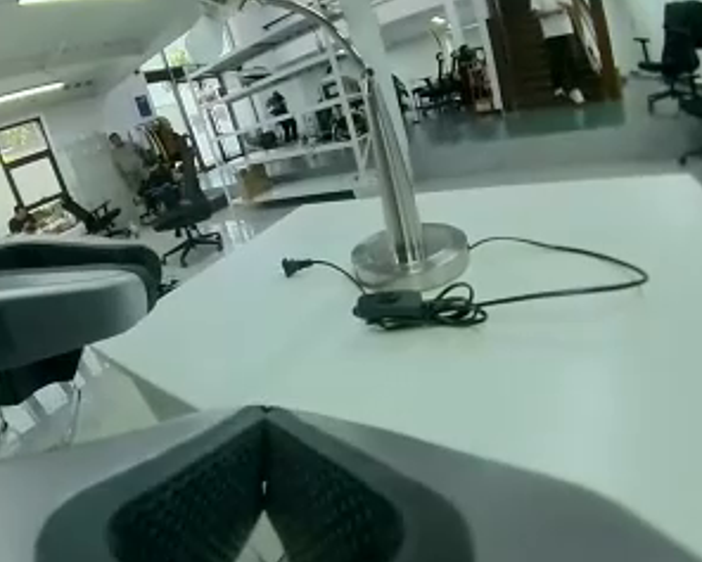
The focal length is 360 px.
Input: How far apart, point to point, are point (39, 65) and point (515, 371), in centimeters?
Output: 567.9
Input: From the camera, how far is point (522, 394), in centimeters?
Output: 27.1
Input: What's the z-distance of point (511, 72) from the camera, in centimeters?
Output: 439.4
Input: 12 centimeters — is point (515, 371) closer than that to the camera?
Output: No
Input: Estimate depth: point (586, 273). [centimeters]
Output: 37.7
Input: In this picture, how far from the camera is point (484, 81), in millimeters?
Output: 5312
